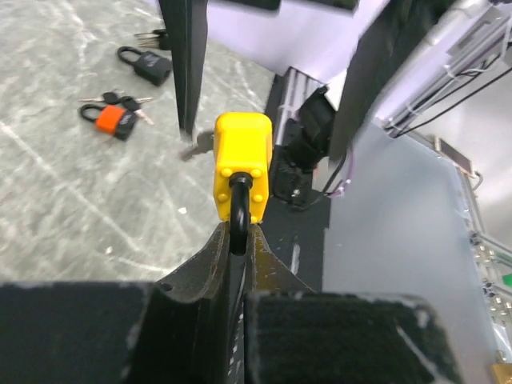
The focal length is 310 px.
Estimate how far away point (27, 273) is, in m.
0.315
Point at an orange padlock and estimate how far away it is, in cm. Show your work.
Pixel: (116, 122)
Edge pixels: (81, 106), (132, 128)
Span in the image = sqrt((132 - 81)^2 + (128 - 106)^2) = 56 px
True span ≈ 8.0 cm
Distance from the camera = focal length * true span / span in the image = 310 * 8.0 / 56 = 44.3 cm
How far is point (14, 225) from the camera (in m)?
0.332
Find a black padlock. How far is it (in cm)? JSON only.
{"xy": [152, 67], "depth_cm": 51.0}
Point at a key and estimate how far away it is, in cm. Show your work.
Pixel: (129, 102)
Edge pixels: (124, 97), (151, 124)
Span in the image = sqrt((151 - 124)^2 + (124 - 97)^2) = 38 px
True span ≈ 5.8 cm
Distance from the camera = focal length * true span / span in the image = 310 * 5.8 / 38 = 47.3 cm
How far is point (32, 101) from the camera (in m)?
0.415
